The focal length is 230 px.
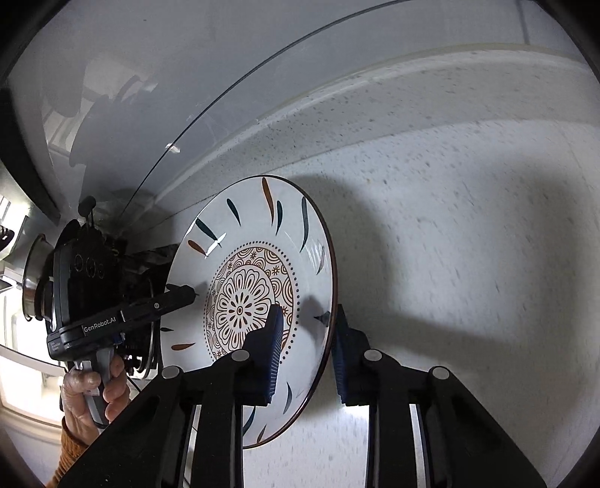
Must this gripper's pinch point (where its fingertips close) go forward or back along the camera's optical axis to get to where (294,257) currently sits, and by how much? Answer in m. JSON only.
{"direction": "forward", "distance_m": 0.026}

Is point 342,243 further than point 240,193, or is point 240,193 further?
point 240,193

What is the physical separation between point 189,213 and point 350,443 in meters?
0.348

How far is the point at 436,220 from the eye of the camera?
0.360ft

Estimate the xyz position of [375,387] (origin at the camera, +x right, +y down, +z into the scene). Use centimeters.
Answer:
(2.5, 4.5, 6.5)

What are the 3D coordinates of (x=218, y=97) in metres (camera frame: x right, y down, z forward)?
(-0.069, -0.129, 0.151)

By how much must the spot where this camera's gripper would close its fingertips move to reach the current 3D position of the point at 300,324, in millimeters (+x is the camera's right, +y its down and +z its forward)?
(-1, 9, 11)

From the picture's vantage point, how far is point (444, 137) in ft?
0.373

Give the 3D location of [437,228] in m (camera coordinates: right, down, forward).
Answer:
(0.074, -0.013, 0.109)

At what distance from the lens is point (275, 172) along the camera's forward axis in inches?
8.27

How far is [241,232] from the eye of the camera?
197 mm

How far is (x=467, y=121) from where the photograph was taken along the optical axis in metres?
0.104

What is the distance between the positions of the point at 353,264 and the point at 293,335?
0.059 m

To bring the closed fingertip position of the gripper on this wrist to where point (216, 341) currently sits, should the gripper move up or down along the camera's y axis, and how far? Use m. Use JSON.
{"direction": "down", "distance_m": 0.047}

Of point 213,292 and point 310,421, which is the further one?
point 213,292

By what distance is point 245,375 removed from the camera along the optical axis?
0.072 metres

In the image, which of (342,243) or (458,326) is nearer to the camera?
(458,326)

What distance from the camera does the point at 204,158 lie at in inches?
9.12

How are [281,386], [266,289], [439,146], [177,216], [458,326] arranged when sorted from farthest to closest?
[177,216] > [266,289] > [281,386] > [439,146] > [458,326]

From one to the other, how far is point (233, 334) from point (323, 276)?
10.2 cm

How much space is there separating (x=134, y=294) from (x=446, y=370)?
41.0cm

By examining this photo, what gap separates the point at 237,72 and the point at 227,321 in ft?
0.664

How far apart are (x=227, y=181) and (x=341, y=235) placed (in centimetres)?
16.6

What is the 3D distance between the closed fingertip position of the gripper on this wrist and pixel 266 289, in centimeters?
4.6

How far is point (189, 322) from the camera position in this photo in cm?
21.5

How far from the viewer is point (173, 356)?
0.193 meters

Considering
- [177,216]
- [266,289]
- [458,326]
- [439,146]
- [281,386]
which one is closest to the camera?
[458,326]
